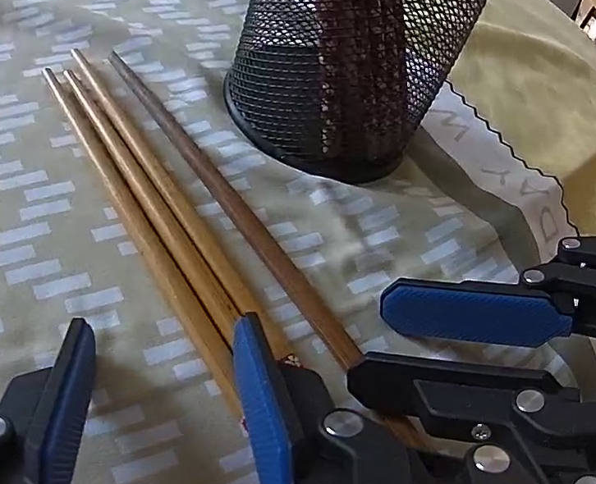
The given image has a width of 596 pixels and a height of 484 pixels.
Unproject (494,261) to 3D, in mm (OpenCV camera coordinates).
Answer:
(79, 9, 190)

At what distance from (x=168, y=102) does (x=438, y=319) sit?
0.125 m

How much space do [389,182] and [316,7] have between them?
0.079 m

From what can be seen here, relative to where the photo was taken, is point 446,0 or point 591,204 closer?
point 446,0

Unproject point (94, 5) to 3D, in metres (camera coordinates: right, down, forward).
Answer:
(-0.093, -0.114, 0.209)

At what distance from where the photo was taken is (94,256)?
0.457 ft

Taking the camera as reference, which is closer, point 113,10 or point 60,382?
point 60,382

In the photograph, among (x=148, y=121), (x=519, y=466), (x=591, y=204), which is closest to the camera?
(x=519, y=466)

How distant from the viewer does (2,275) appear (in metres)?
0.124

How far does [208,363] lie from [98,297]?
0.036m

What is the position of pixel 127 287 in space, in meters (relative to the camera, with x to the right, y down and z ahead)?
(-0.048, 0.013, 0.138)

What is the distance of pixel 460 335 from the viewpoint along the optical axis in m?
0.153

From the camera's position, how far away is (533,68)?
331 mm

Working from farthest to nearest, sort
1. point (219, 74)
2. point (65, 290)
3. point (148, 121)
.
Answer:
point (219, 74) → point (148, 121) → point (65, 290)

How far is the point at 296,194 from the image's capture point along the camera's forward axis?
0.585 feet

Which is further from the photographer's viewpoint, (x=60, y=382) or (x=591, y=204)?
(x=591, y=204)

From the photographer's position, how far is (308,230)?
172mm

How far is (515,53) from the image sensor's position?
0.331m

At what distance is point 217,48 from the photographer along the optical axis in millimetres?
217

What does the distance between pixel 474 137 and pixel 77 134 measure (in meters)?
0.188

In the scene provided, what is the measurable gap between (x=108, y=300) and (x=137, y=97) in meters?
0.088

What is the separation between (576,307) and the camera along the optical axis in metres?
0.138
